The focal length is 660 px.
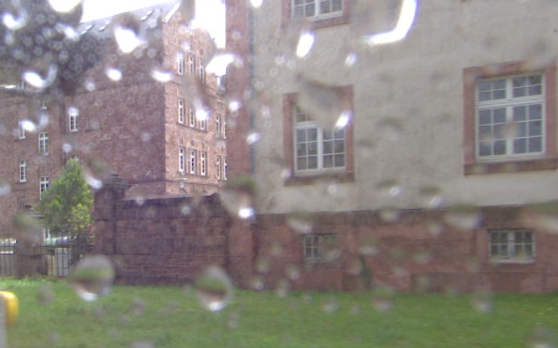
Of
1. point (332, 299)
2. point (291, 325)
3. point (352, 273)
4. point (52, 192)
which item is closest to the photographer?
point (291, 325)

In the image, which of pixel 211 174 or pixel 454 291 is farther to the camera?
pixel 211 174

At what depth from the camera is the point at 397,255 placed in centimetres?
1452

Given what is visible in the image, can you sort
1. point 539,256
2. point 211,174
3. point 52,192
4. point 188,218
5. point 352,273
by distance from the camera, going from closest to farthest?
point 539,256 < point 352,273 < point 188,218 < point 52,192 < point 211,174

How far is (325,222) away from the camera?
49.5 feet

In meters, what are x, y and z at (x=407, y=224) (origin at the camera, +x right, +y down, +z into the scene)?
(2.58, 1.03, 14.49)

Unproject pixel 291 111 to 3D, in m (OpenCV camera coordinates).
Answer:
(0.22, -1.35, 15.64)

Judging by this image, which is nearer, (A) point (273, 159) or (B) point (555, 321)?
(B) point (555, 321)

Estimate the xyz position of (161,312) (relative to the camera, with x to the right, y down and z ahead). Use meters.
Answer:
(-1.73, 1.98, 9.60)

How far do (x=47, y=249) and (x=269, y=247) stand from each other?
7.09 m

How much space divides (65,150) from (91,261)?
40775 millimetres

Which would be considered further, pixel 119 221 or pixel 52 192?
pixel 52 192

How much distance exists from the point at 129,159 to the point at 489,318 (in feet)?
152

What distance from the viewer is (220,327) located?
27.3ft

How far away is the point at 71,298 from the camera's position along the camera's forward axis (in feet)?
39.0

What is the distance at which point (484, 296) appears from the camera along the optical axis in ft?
39.7

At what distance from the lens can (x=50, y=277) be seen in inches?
692

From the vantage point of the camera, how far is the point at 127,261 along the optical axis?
16.6 m

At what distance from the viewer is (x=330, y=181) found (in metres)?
15.1

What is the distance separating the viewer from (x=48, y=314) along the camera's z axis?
9.49 m

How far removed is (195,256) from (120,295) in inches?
142

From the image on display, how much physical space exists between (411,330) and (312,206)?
750 centimetres

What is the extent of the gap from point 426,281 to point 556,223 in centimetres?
251
